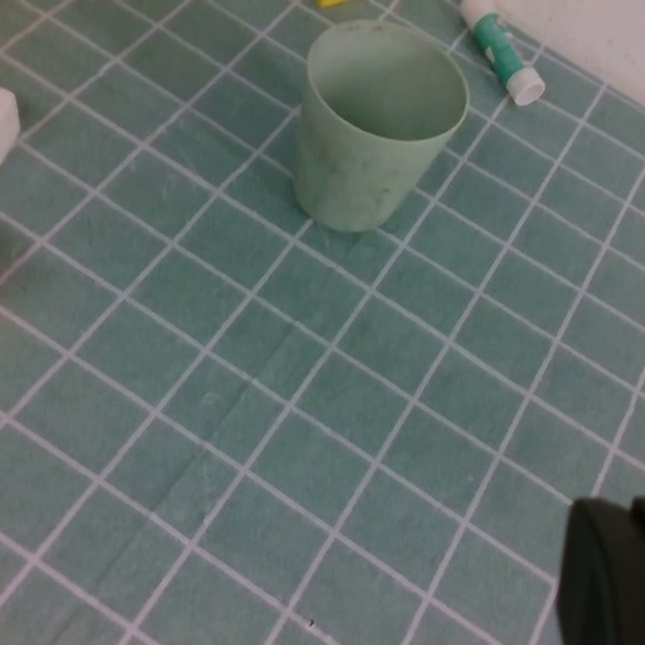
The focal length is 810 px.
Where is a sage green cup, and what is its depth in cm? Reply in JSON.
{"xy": [383, 121], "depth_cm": 44.2}
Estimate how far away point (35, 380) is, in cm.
36.7
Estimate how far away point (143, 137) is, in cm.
44.8
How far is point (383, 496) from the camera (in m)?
0.377
